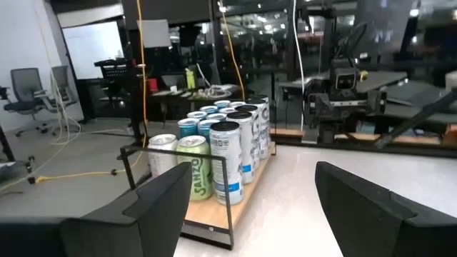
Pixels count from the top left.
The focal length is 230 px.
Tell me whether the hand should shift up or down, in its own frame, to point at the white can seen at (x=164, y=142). down
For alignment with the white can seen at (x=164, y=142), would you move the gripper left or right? left
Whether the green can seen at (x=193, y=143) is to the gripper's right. nope
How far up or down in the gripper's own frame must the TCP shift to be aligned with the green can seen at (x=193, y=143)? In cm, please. down: 12 centimeters
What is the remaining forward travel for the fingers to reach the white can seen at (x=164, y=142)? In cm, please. about 32 centimeters
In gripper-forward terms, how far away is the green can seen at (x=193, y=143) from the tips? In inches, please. about 12 inches
